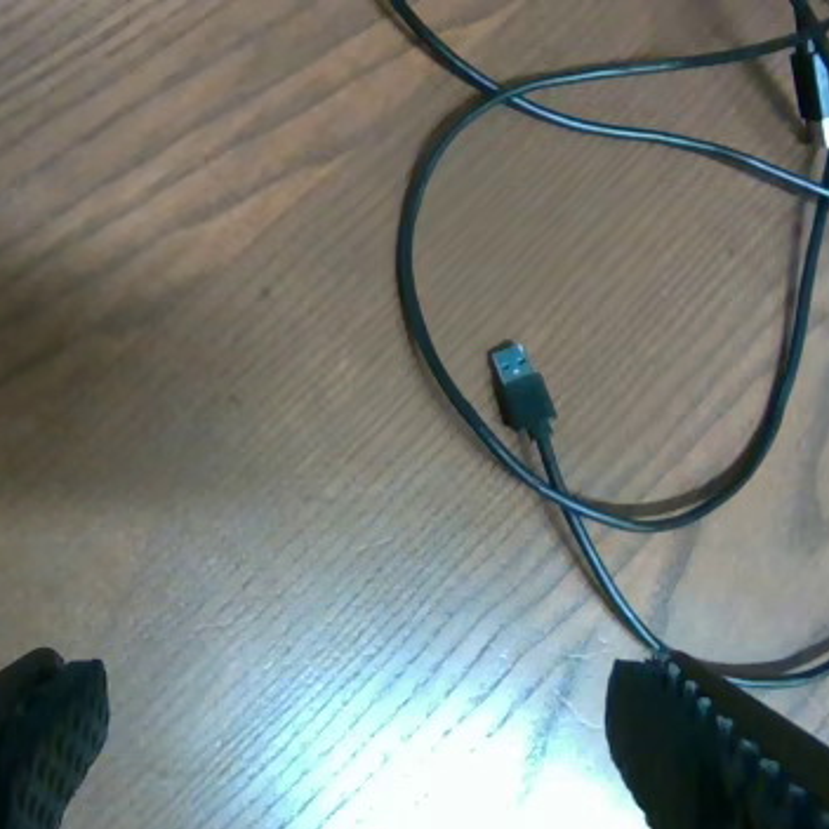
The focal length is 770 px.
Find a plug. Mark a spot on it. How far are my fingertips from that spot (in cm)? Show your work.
Where the fingertips would meet: at (353, 696), depth ≈ 9.5 cm
Plug: at (526, 401), depth ≈ 26.6 cm
Forward = object depth - fingertip depth = 26.6 - 9.5 = 17.1 cm
Right of the fingertips ≈ 5.8 cm
Down from the fingertips ≈ -4.2 cm
Total distance = sqrt(forward^2 + right^2 + down^2) = sqrt(17.1^2 + 5.8^2 + (-4.2)^2) = 18.5 cm
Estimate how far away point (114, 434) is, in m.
0.244
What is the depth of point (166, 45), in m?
0.267
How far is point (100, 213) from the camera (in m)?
0.253
